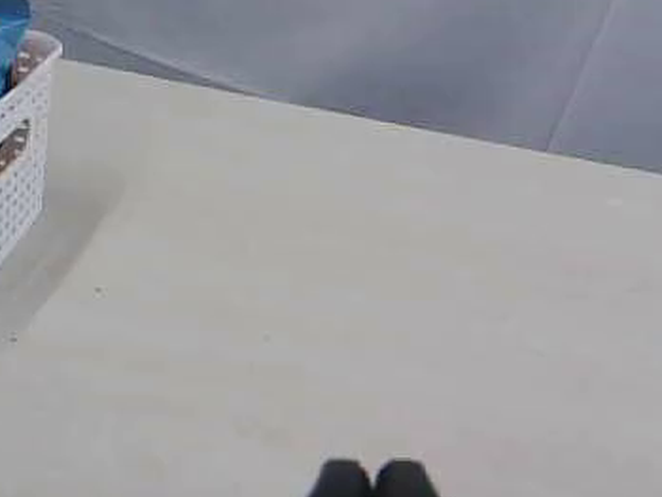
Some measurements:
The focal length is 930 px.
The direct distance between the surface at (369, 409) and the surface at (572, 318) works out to 144 millimetres.
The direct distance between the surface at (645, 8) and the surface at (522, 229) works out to 319 millimetres.
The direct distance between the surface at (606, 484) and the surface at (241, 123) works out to 345 millimetres.
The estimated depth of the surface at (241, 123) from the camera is 621 millimetres.
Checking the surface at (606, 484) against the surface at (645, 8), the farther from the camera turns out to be the surface at (645, 8).
